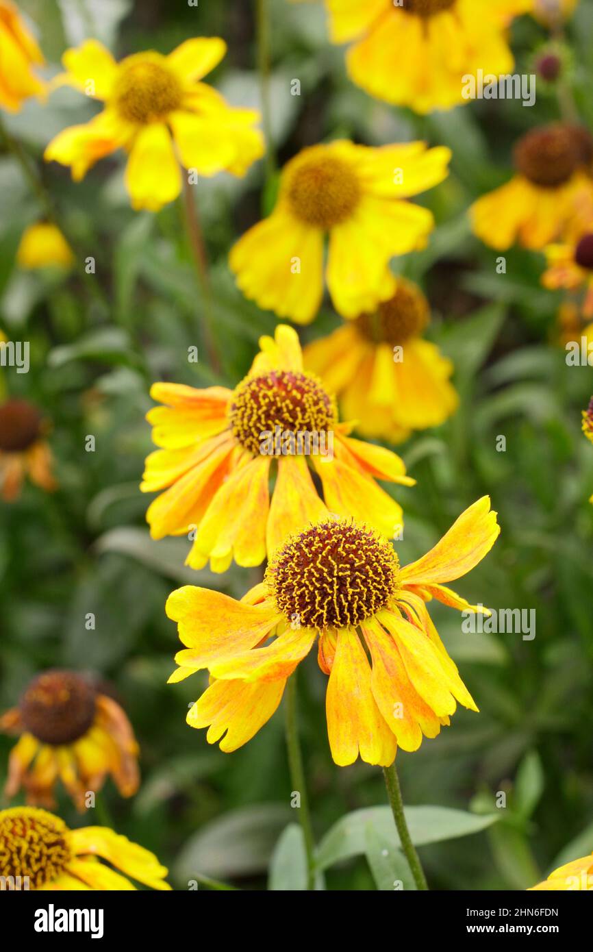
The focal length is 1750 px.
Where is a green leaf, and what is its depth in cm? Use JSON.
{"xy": [385, 827], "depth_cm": 30.2}
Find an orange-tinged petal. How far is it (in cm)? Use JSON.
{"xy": [355, 708], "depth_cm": 25.6}
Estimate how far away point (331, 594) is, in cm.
26.4
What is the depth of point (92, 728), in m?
0.401
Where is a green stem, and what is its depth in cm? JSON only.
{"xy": [298, 774], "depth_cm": 28.4}
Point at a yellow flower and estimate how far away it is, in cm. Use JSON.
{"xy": [346, 629], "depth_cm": 26.6}
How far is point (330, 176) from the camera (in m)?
0.414
